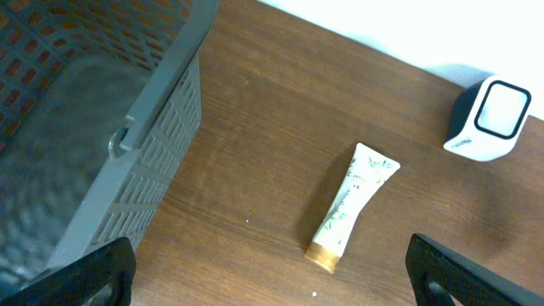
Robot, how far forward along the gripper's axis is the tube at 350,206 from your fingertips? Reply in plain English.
Roughly 28.1 centimeters.
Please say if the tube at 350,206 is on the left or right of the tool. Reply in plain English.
right
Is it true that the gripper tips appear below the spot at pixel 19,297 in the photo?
No.
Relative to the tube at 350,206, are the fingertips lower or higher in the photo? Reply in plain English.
The fingertips are lower in the photo.
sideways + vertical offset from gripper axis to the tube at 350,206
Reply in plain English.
Move the gripper 12.2 centimeters to the right and 19.3 centimeters down.
